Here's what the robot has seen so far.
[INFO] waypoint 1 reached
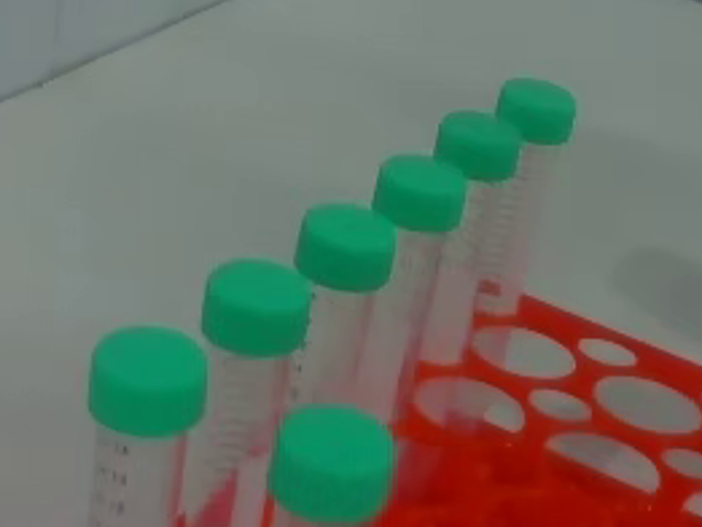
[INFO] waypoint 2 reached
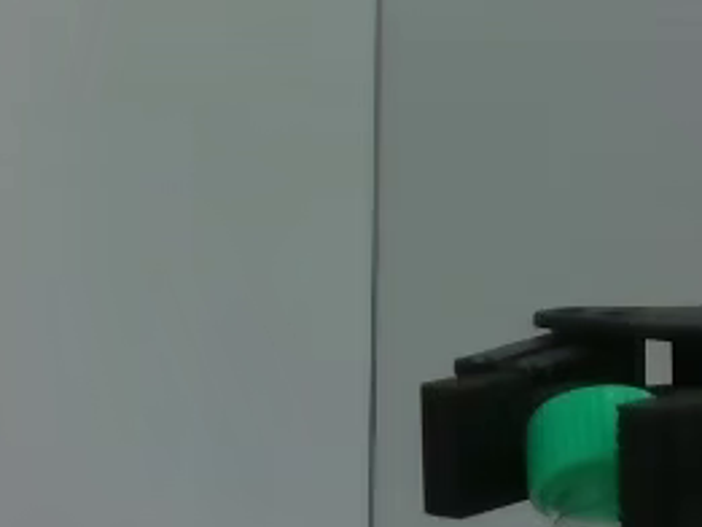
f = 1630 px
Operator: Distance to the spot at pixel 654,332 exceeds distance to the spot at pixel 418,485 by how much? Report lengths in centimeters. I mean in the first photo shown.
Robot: 18.9 cm.
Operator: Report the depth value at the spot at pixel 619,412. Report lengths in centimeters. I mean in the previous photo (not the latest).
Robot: 48.6 cm.
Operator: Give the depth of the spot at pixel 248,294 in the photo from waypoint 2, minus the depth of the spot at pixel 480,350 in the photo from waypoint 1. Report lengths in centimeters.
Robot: 33.3 cm.
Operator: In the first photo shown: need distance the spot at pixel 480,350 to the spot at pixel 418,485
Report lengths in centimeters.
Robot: 6.4 cm.
